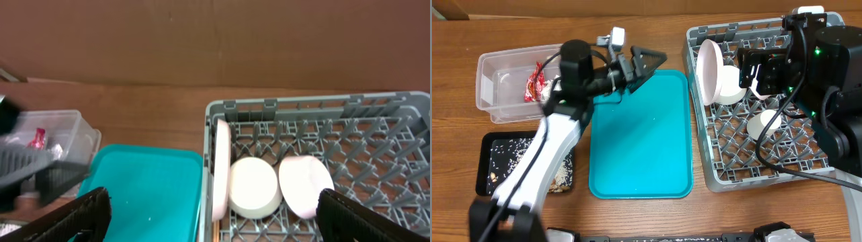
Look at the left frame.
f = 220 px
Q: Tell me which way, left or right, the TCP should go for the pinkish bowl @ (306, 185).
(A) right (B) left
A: A
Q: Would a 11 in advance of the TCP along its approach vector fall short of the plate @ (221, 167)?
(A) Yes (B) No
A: B
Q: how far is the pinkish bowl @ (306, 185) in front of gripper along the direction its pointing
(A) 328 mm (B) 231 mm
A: B
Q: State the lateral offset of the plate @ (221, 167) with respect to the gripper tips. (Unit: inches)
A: Right 0.5 in.
